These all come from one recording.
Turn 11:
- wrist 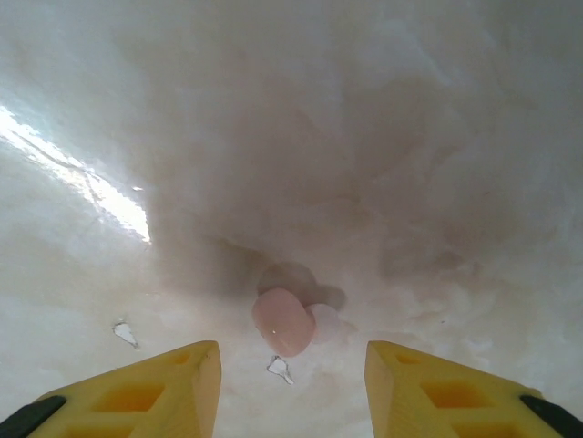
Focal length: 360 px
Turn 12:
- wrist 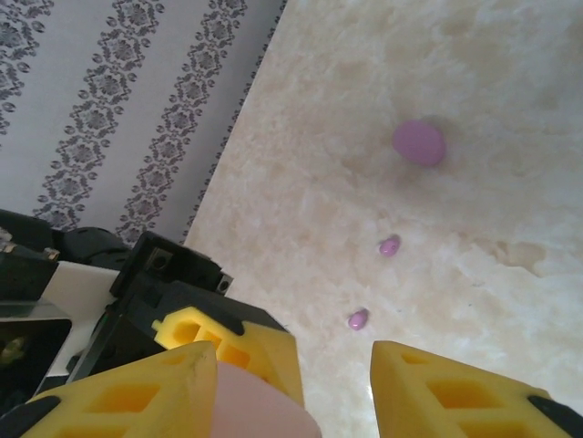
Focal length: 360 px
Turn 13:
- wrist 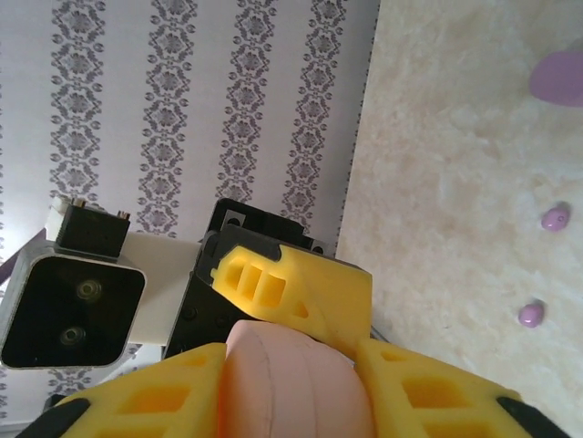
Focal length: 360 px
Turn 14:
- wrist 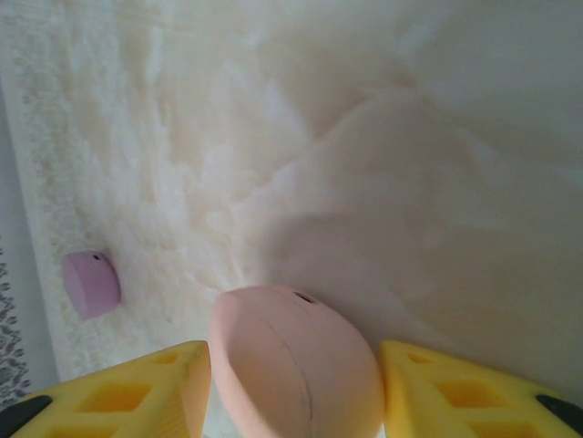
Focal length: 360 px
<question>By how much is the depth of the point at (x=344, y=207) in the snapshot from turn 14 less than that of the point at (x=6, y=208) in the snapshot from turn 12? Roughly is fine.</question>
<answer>450 mm</answer>
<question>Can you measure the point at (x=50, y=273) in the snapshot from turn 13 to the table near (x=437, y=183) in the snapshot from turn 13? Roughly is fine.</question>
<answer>439 mm</answer>
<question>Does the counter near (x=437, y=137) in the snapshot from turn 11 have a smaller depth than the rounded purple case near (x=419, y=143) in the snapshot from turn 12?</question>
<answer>Yes</answer>
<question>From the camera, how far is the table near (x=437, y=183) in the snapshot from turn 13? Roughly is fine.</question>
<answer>461 mm</answer>
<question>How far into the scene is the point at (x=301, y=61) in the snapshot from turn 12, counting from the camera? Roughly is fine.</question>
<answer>587 mm</answer>
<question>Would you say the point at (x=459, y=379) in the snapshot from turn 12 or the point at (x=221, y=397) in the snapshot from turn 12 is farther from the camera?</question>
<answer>The point at (x=221, y=397) in the snapshot from turn 12</answer>
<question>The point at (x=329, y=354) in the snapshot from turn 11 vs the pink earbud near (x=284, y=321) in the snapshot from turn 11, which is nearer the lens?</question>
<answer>The pink earbud near (x=284, y=321) in the snapshot from turn 11</answer>
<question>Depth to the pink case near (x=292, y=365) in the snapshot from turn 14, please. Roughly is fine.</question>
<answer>81 mm</answer>
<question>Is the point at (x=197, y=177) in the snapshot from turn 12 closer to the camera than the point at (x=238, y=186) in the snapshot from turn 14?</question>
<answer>No</answer>
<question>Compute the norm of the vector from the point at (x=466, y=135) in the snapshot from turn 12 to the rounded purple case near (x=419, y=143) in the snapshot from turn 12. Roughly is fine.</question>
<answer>48 mm</answer>
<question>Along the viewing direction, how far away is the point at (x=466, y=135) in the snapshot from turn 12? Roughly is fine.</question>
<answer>379 mm</answer>
